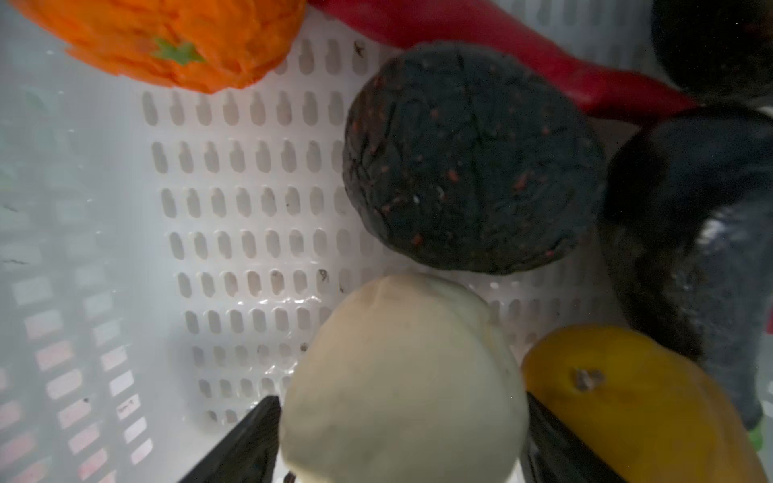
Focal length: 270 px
- To reach the white basket near (251, 210), how far do I go left or right, up or down, forward or back?
- 6 cm to the left; 5 cm up; 5 cm forward
- How close are the fingertips to the red strip near (523, 49), distance-wise?
- ~12 cm
